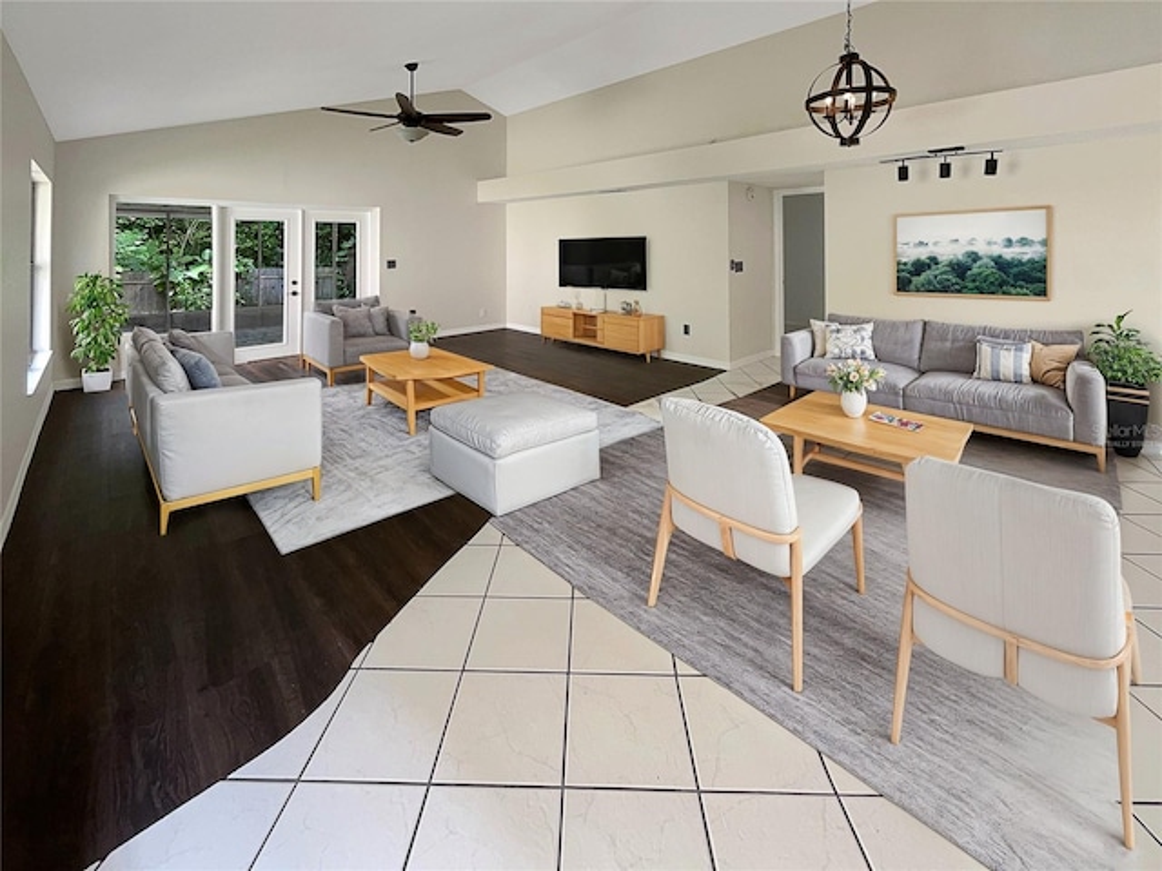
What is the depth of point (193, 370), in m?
3.65
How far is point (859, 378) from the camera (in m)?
3.79
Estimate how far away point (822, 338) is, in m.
5.95
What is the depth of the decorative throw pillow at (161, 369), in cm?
345.3
